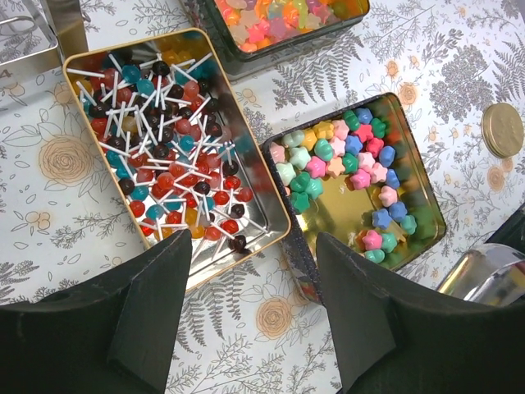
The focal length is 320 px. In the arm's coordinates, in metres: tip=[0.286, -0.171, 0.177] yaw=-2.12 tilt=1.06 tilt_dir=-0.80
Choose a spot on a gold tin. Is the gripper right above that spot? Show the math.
Gold tin: at (265, 209)
Where the gripper would land: (183, 240)
Offset right in the image ≈ 0.075 m
Offset up in the image ≈ 0.029 m
Image right, in the arm's axes = (cos(yaw), sin(yaw)) = (cos(-2.12), sin(-2.12)) = (-0.522, -0.853)
Image up, in the arm's axes = (-sin(yaw), cos(yaw)) = (0.853, -0.522)
Move = offset right × image right + offset up × image up = 0.075 × (-0.522, -0.853) + 0.029 × (0.853, -0.522) = (-0.014, -0.079) m
New position = tip + move = (0.286, -0.171) + (-0.014, -0.079) = (0.272, -0.250) m
Distance to move = √((-0.014)² + (-0.079)²) = 0.080 m
Lined up (within 0.02 m)? 0.080 ≥ 0.02, so no
